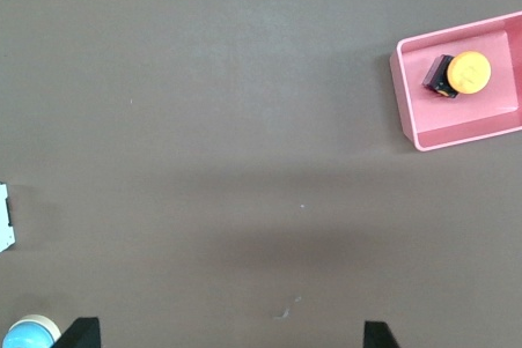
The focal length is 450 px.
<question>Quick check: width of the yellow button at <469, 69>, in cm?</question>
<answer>Probably around 3.9 centimetres.</answer>
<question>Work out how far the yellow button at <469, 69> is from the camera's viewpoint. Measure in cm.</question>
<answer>Maybe 41.1 centimetres.</answer>
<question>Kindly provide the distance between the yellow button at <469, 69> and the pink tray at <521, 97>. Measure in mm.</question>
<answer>Just about 117 millimetres.</answer>
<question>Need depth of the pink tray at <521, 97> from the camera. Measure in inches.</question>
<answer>About 19.0 inches from the camera.</answer>
